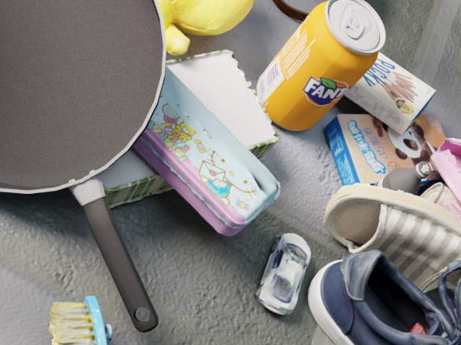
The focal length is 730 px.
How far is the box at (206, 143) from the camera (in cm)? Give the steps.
Opposite edges: (162, 87), (274, 201)
Real size ≈ 14.0 cm
Apparent size = √((274 - 162)² + (201 - 87)²) = 160 px
Distance = focal length × real size / apparent size = 730 × 14.0 / 160 = 63.9 cm
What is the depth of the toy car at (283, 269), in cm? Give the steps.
Opposite edges: (298, 234), (271, 312)
Real size ≈ 7.9 cm
Apparent size = √((298 - 271)² + (312 - 234)²) = 83 px
Distance = focal length × real size / apparent size = 730 × 7.9 / 83 = 69.5 cm
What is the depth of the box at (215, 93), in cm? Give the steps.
Opposite edges: (99, 178), (268, 117)
Real size ≈ 16.9 cm
Apparent size = √((268 - 99)² + (178 - 117)²) = 180 px
Distance = focal length × real size / apparent size = 730 × 16.9 / 180 = 68.5 cm
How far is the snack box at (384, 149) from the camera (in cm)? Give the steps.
Opposite edges: (324, 136), (445, 137)
Real size ≈ 13.8 cm
Apparent size = √((445 - 324)² + (137 - 136)²) = 121 px
Distance = focal length × real size / apparent size = 730 × 13.8 / 121 = 83.3 cm
